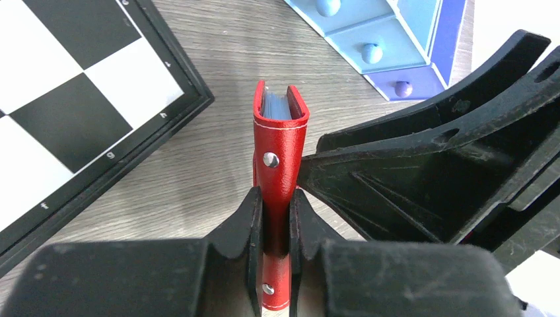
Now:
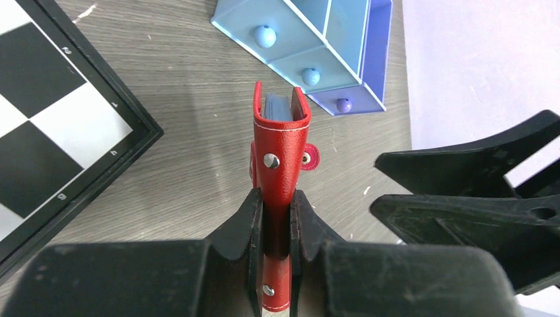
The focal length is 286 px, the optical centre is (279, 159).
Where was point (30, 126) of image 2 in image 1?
[84, 78]
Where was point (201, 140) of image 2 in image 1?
[250, 112]
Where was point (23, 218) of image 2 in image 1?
[73, 173]
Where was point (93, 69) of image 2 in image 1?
[149, 24]
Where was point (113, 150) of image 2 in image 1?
[162, 113]
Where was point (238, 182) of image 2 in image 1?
hidden
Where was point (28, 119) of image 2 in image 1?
[83, 70]
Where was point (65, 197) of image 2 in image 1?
[113, 156]
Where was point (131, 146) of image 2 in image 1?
[181, 110]
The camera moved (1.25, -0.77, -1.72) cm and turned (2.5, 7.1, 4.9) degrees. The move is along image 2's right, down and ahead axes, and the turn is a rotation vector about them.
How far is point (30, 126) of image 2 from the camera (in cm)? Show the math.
In image 1: (84, 78)
Lens distortion: small
With the camera's turn undone = (84, 78) rotated by (-2.5, -7.1, -4.9) degrees = (23, 104)
Shift in y = 104 - 126 = -22 px
Pixels from centre = 104 - 159 = -55 px
Depth = (focal length · move down - pixels from centre · move ahead) / shift = (286 · (-0.77) - (-55) · (-1.72)) / (-22) = (-220.22 - 94.6) / (-22) = -314.82 / (-22) = 14.3 cm
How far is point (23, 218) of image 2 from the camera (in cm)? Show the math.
In image 1: (73, 173)
Lens distortion: small
With the camera's turn undone = (73, 173) rotated by (-2.5, -7.1, -4.9) degrees = (15, 209)
Shift in y = 209 - 218 = -9 px, too small to triangulate
Depth ≈ 14.0 cm
